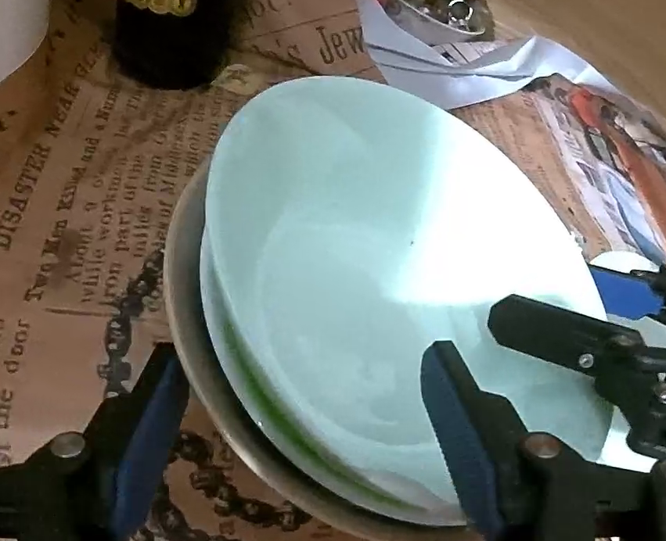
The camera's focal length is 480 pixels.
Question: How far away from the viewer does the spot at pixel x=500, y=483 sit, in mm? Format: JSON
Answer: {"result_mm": 75}

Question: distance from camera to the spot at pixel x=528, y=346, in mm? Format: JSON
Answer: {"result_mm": 153}

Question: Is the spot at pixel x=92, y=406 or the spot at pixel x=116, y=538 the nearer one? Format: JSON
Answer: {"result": "spot at pixel x=116, y=538"}

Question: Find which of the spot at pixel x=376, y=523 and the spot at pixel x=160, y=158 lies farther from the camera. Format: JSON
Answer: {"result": "spot at pixel x=160, y=158"}

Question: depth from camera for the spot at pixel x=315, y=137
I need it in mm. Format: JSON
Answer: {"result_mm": 150}

